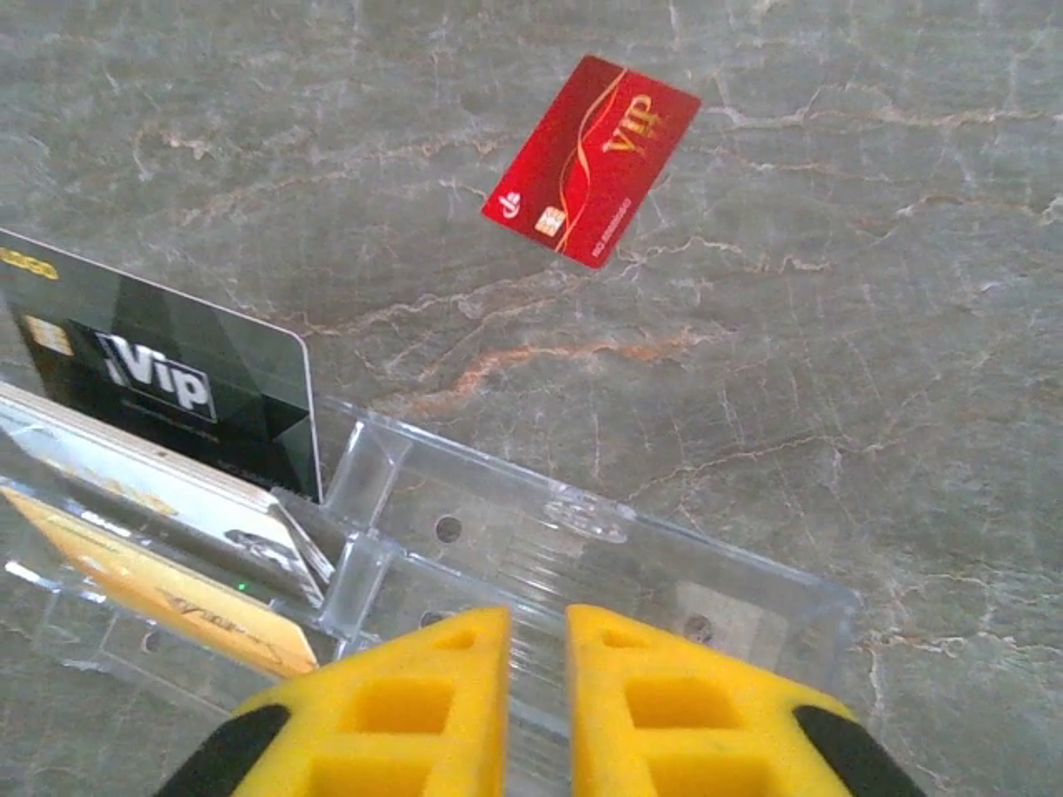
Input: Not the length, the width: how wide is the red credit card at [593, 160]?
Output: 54 millimeters
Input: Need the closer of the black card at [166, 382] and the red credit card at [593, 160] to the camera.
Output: the black card
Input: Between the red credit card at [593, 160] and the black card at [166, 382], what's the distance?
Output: 176 millimeters
